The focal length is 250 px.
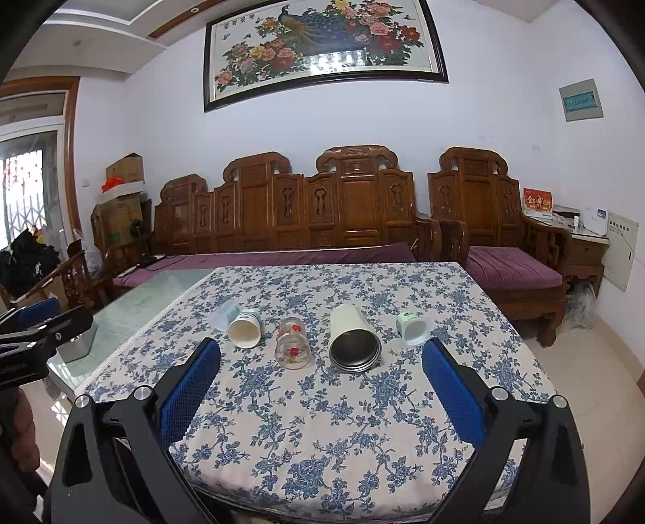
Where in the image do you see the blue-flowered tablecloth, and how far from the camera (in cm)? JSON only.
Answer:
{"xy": [363, 435], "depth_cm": 28.9}

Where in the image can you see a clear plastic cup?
(223, 315)

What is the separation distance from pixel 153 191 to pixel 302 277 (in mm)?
1958

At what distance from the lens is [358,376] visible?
406 mm

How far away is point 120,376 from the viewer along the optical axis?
0.386 meters

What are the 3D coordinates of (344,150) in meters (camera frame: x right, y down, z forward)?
(0.150, -0.777, 1.457)

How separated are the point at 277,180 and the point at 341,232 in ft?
1.855

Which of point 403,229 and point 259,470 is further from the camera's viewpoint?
point 403,229

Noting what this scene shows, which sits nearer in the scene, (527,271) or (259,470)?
(259,470)

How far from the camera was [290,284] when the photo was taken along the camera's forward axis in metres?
0.806

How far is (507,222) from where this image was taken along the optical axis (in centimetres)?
128.7

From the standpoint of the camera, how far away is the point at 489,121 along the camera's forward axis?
1176mm

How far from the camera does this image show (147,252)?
1.771 metres

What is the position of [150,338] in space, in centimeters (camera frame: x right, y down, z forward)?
(-45.2, 17.7, 52.7)

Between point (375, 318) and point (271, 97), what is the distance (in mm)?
1665

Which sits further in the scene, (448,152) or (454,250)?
(448,152)

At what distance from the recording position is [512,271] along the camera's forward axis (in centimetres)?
90.2

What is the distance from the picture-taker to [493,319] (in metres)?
0.495

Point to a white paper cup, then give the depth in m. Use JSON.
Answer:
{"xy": [245, 329], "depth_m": 0.499}

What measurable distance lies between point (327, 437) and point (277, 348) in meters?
0.183
